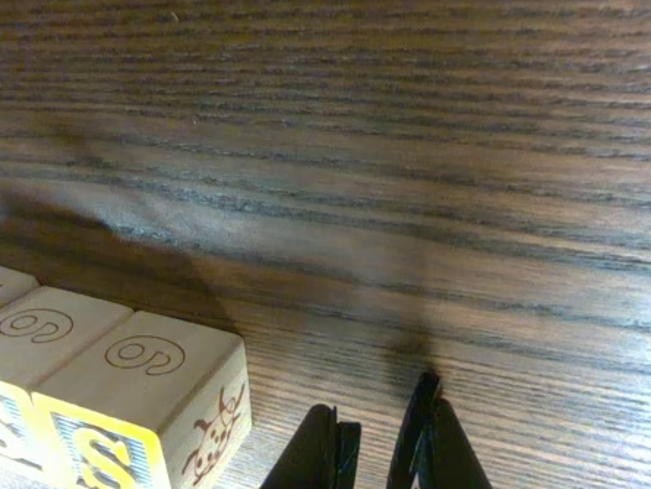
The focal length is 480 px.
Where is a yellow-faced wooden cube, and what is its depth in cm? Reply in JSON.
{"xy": [145, 407], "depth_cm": 9.0}
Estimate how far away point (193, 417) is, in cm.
9.5
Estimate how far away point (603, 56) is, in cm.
6.6
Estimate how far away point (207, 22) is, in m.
0.08
